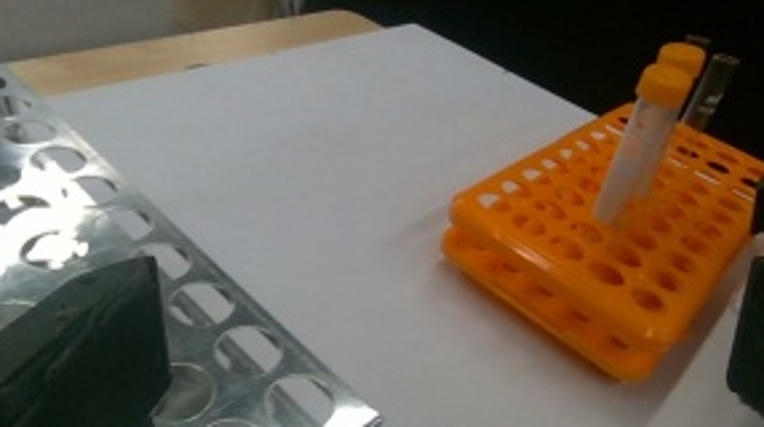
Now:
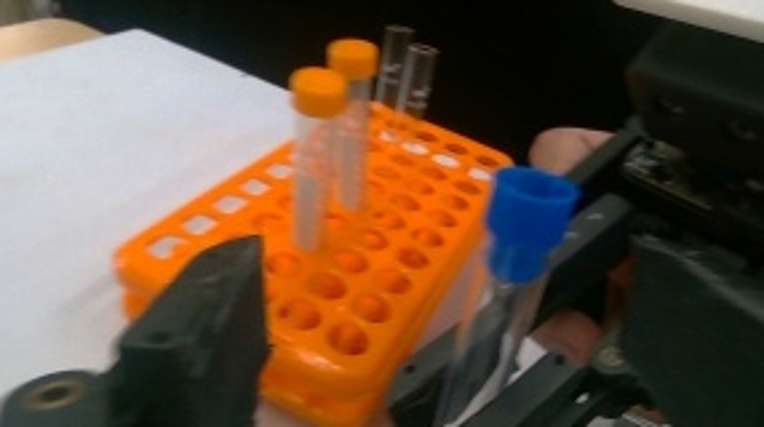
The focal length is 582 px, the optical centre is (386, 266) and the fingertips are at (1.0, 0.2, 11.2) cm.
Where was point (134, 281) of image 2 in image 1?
[467, 222]
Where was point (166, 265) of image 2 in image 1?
[492, 215]
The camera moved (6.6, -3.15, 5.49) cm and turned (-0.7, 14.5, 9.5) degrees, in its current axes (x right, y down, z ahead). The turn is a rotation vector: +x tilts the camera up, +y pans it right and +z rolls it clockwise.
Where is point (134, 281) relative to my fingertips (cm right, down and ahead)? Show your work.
Same point in image 1: (467, 222)
Lens distortion: small
With the camera's turn undone = (467, 222) rotated by (0.7, -14.5, -9.5) degrees = (311, 214)
Shift in x = 311 - 134 = 177 px
Pixels from centre = 311 - 386 = -75 px
Depth = (focal length * move right - pixels from centre * move ahead) / shift = (582 * 6.6 - (-75) * 5.49) / 177 = (3841.2 - (-411.75)) / 177 = 4252.95 / 177 = 24.0 cm
Right of the camera = (x - centre x) * depth / focal length = (134 - 386) * 24.0 / 582 = -10.4 cm
Down from the camera = (y - centre y) * depth / focal length = (281 - 266) * 24.0 / 582 = 0.6 cm
From the fingertips = (right, down, depth) - fingertips = (-10.4, 0.6, 24.0) - (1.0, 0.2, 11.2) = (-11.4, 0.4, 12.8) cm
Would the fingertips close on that exact spot? no
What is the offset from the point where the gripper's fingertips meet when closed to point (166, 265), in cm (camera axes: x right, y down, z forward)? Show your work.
Same point in image 1: (492, 215)
Lens distortion: small
With the camera's turn undone = (492, 215) rotated by (0.7, -14.5, -9.5) degrees = (334, 204)
Shift in x = 334 - 166 = 168 px
Pixels from centre = 334 - 386 = -52 px
Depth = (focal length * move right - pixels from centre * move ahead) / shift = (582 * 6.6 - (-52) * 5.49) / 168 = (3841.2 - (-285.48)) / 168 = 4126.68 / 168 = 24.6 cm
Right of the camera = (x - centre x) * depth / focal length = (166 - 386) * 24.6 / 582 = -9.3 cm
Down from the camera = (y - centre y) * depth / focal length = (265 - 266) * 24.6 / 582 = 0.0 cm
From the fingertips = (right, down, depth) - fingertips = (-9.3, 0.0, 24.6) - (1.0, 0.2, 11.2) = (-10.3, -0.2, 13.4) cm
Would the fingertips close on that exact spot? no
